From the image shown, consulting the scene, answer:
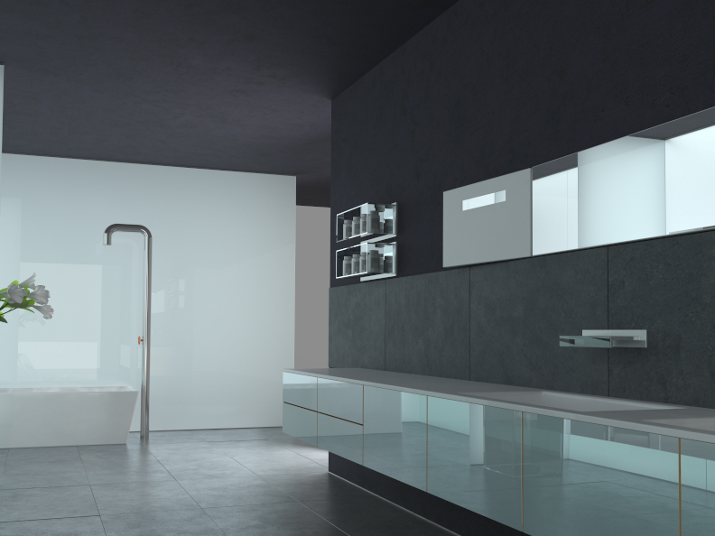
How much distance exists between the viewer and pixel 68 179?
10.9 meters

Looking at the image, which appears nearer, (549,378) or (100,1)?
(549,378)

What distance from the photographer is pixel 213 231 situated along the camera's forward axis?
38.1ft

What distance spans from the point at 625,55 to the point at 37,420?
797 cm

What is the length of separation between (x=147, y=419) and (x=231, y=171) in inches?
149

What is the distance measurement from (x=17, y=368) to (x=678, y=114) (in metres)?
9.23

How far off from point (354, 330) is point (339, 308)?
1.46 feet

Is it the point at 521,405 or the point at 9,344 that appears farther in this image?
the point at 9,344

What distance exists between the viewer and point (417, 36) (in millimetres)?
6450

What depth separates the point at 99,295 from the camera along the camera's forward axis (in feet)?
35.9

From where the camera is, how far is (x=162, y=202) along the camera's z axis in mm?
11372

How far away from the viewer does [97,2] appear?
5835 millimetres

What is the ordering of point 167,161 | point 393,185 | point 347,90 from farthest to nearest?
point 167,161 → point 347,90 → point 393,185

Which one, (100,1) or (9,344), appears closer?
(100,1)

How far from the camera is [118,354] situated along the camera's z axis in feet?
36.0

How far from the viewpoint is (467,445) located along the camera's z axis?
3.99 meters

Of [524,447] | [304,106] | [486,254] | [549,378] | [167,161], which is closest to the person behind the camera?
[524,447]

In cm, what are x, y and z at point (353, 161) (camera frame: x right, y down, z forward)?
(-4, -101, 766)

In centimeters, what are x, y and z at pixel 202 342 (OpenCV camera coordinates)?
(-223, 107, 1143)

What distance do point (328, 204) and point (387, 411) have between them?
10218 mm

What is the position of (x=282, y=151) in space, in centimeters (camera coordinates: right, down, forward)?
(-99, -153, 1056)

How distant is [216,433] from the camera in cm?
1092

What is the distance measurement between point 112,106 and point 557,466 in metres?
6.70
